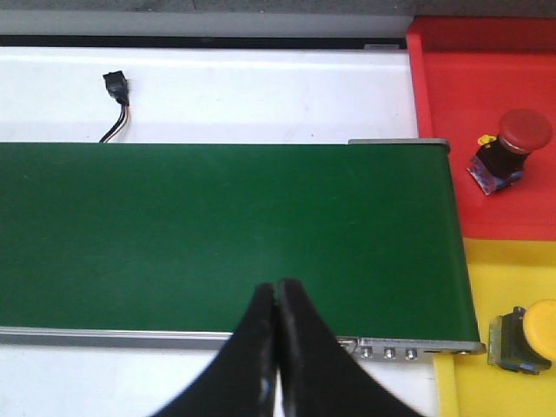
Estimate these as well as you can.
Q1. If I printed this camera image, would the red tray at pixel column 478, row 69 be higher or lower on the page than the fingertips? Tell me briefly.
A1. In the camera image, the red tray at pixel column 478, row 69 appears higher than the fingertips.

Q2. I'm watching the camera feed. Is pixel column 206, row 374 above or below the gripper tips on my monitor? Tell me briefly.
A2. In the photo, pixel column 206, row 374 is below the gripper tips.

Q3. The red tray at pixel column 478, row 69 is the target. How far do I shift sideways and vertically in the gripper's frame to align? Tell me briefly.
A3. Shift 20.9 cm to the right and 3.9 cm up.

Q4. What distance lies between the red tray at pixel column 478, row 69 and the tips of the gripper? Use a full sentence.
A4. Distance from the claw tips to the red tray at pixel column 478, row 69 is estimated at 43.5 cm.

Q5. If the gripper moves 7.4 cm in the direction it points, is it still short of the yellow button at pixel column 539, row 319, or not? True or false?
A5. True

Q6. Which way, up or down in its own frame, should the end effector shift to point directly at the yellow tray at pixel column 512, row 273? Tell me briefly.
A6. Move the gripper down.

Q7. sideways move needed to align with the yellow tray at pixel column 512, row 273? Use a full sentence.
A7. For the fingers to line up with the yellow tray at pixel column 512, row 273, the hand should shift 19.1 cm to the right.

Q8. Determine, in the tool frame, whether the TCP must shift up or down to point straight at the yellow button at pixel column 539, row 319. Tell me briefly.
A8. Shift down.

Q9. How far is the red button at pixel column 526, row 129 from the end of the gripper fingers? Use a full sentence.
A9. The distance from the fingertips to the red button at pixel column 526, row 129 is 29.7 cm.

